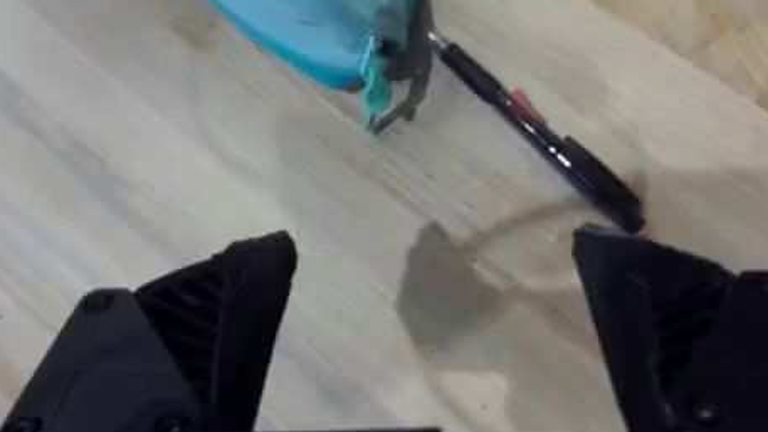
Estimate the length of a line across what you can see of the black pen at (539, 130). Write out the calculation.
True size: about 14.1 cm
Edges: (431, 30), (643, 226)
Size in pixels = sqrt((643 - 431)^2 + (226 - 30)^2) = 289 px
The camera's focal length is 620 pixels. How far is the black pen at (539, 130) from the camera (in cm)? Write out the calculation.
Depth = focal length * true size / size in pixels = 620 * 14.1 / 289 = 30.2 cm
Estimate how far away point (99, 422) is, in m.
0.109
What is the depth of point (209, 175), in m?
0.353
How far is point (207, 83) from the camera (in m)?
0.351
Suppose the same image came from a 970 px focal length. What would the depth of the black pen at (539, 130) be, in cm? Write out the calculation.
Depth = focal length * true size / size in pixels = 970 * 14.1 / 289 = 47.3 cm
